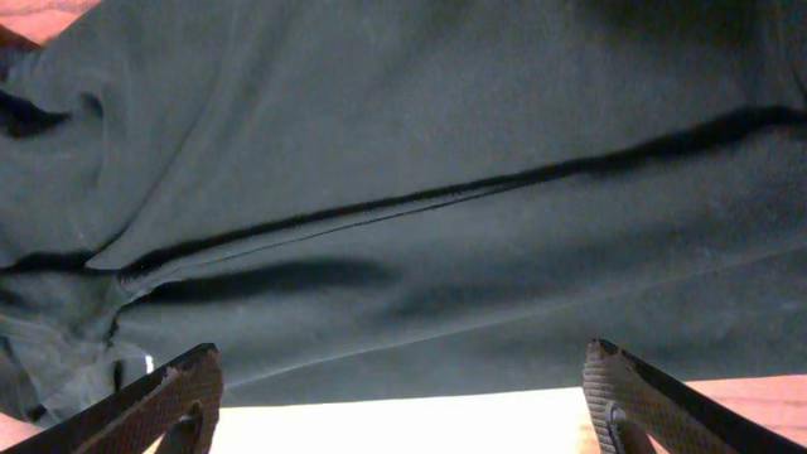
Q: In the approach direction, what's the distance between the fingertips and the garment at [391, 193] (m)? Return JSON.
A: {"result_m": 0.131}
